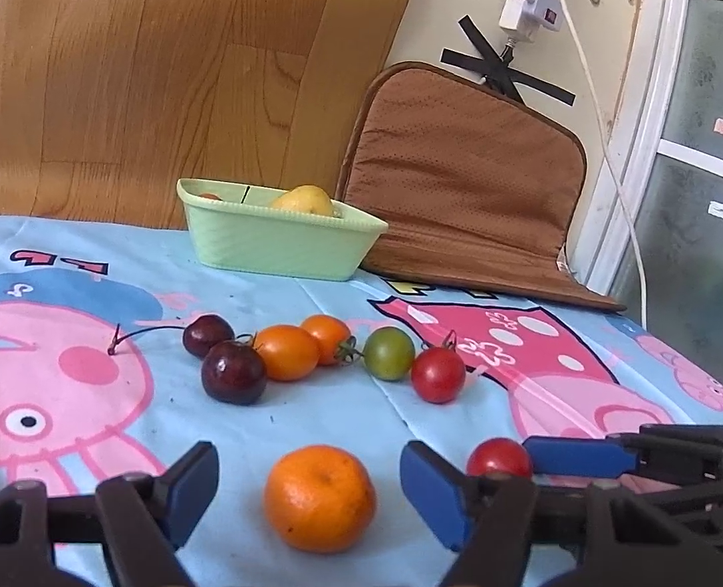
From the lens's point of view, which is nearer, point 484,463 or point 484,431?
point 484,463

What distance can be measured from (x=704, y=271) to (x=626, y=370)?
0.330m

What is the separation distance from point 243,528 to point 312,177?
0.456m

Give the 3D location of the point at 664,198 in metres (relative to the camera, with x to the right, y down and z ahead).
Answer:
(0.456, -0.150, 0.635)

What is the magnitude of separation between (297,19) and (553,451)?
1.492 ft

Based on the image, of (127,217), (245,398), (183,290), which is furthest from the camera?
(127,217)

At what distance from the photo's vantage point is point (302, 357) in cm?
24.2

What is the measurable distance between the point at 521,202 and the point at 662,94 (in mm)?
303

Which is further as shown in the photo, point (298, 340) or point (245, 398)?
point (298, 340)

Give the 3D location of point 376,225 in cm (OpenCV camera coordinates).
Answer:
(1.3, -5.5, 39.7)

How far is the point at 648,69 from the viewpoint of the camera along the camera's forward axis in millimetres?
619

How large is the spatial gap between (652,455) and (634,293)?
0.573 m

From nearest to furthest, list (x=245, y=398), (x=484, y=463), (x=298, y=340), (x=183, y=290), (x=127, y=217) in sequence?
(x=484, y=463), (x=245, y=398), (x=298, y=340), (x=183, y=290), (x=127, y=217)

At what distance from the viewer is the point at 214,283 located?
1.128ft

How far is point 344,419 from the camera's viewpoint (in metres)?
0.228

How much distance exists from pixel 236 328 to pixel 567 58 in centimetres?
61.0

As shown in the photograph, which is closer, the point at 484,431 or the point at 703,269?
the point at 484,431

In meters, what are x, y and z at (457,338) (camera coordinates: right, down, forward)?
(0.070, 0.032, 0.356)

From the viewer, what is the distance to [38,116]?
1.318ft

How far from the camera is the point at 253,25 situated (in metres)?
0.441

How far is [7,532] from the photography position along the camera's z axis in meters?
0.065

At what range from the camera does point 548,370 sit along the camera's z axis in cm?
34.2

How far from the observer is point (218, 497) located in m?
0.161
